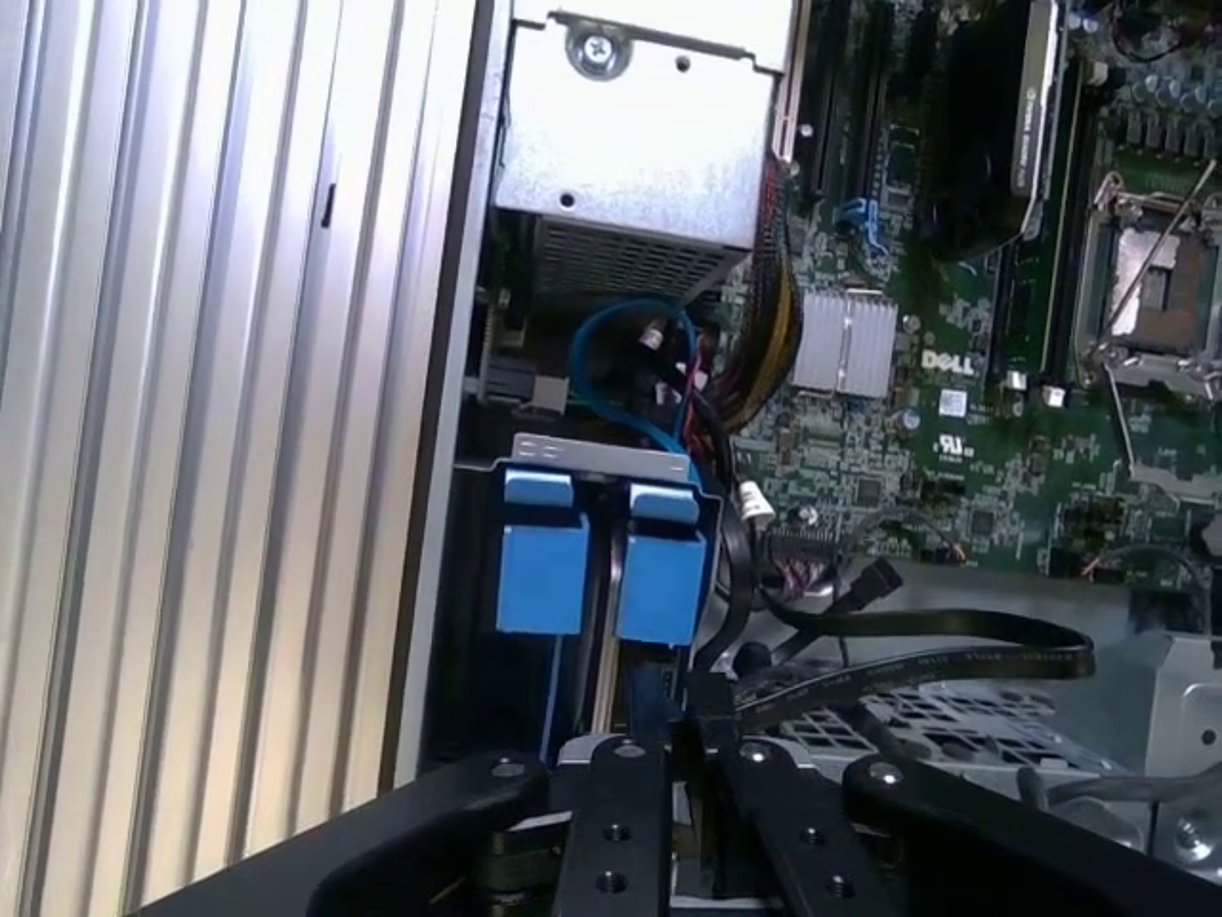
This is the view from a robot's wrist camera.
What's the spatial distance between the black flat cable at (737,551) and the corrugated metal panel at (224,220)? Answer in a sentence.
The straight-line distance between the black flat cable at (737,551) and the corrugated metal panel at (224,220) is 259 mm.

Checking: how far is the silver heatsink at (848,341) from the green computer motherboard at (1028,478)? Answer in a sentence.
The silver heatsink at (848,341) and the green computer motherboard at (1028,478) sit about 113 mm from each other.

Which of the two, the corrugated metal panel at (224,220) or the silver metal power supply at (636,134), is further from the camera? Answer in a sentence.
Seen from the camera, of the corrugated metal panel at (224,220) and the silver metal power supply at (636,134) the further one is the corrugated metal panel.

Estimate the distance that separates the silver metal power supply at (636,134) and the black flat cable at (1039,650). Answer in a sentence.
The black flat cable at (1039,650) lies at a distance from the silver metal power supply at (636,134) of about 154 mm.

